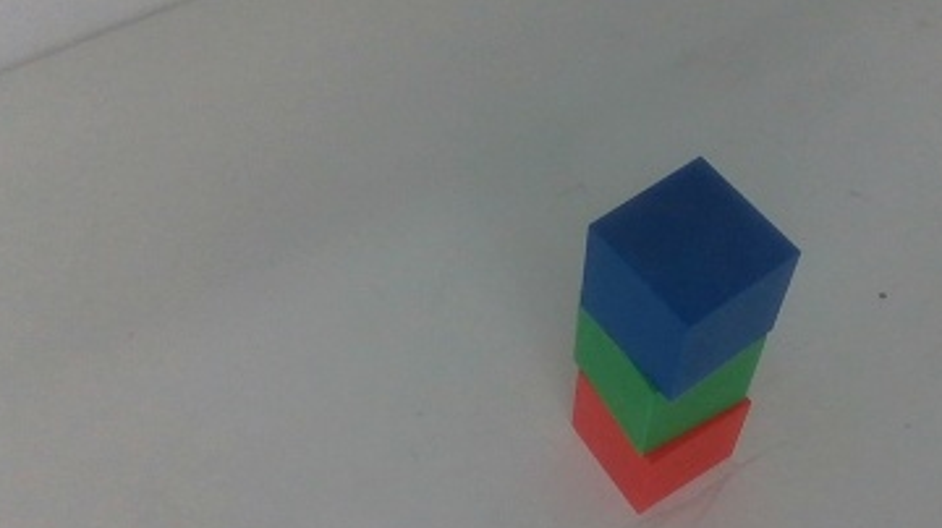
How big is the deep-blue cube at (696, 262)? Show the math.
True size ≈ 6.5 cm
Edges: (613, 336), (757, 210)
Size in the image = sqrt((757 - 613)^2 + (336 - 210)^2) = 191 px
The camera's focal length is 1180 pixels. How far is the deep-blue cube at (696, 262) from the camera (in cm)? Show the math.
Distance from the camera = focal length * true size / size in the image = 1180 * 6.5 / 191 = 40.2 cm
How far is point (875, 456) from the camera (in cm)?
51.5
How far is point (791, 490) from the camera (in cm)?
50.6
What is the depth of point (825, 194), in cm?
59.4
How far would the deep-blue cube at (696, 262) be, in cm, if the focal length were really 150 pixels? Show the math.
Distance from the camera = focal length * true size / size in the image = 150 * 6.5 / 191 = 5.1 cm
